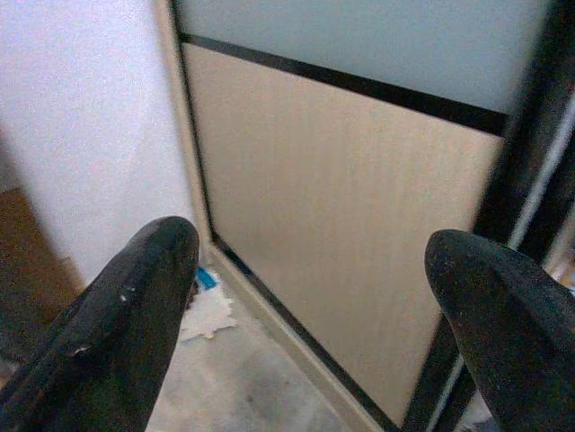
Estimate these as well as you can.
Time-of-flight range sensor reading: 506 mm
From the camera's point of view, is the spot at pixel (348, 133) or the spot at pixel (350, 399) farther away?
the spot at pixel (350, 399)
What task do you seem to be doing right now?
The task isn't clear from this view, as my gripper is open with nothing held between its fingers.
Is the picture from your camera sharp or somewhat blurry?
Somewhat blurry
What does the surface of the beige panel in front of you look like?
It looks mostly smooth and plain, with a faint, fine wood-like grain.
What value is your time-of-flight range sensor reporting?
My time-of-flight range sensor is reporting 506 mm.
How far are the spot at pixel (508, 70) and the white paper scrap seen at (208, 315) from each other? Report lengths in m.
0.901 metres
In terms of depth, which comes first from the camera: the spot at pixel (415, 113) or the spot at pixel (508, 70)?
the spot at pixel (508, 70)
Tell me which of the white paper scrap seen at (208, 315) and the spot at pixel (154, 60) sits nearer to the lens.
the spot at pixel (154, 60)
